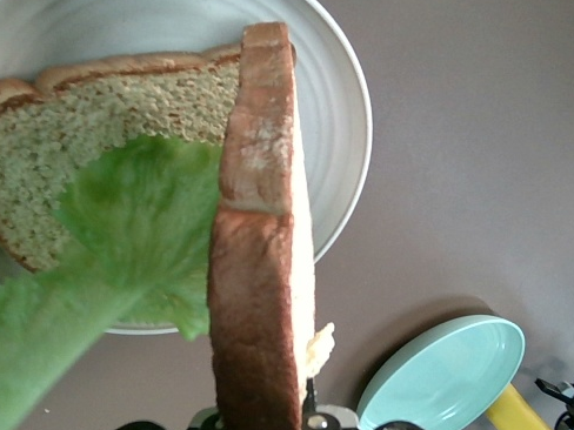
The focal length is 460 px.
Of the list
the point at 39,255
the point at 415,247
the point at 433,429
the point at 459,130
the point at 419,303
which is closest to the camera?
the point at 39,255

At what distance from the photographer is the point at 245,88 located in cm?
11.4

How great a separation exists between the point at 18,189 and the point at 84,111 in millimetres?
44

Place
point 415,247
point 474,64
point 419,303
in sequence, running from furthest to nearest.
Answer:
1. point 419,303
2. point 415,247
3. point 474,64

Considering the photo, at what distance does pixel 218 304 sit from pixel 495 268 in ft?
1.25

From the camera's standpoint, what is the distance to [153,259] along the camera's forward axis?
0.615 feet

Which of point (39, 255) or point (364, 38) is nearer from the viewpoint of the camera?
point (39, 255)

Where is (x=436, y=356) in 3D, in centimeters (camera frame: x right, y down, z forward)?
(14.8, 14.0, 44.2)

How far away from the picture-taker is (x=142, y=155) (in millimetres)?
201

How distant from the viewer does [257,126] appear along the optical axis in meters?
0.10

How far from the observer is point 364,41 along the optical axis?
0.796 feet

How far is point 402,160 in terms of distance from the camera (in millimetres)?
298

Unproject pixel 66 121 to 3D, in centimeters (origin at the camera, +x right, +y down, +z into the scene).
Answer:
(-8.9, -3.8, 18.8)

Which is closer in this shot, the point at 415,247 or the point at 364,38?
the point at 364,38

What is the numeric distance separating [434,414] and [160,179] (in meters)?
0.45

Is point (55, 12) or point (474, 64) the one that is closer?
point (55, 12)

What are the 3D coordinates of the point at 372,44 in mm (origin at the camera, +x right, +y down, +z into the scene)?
(46, -93, 245)

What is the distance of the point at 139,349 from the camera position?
0.30 metres

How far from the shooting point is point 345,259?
0.33m

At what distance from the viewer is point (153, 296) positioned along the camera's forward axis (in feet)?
0.62

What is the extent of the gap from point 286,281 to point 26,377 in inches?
5.89

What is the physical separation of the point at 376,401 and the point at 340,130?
29.0 cm

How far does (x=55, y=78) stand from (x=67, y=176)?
0.04m
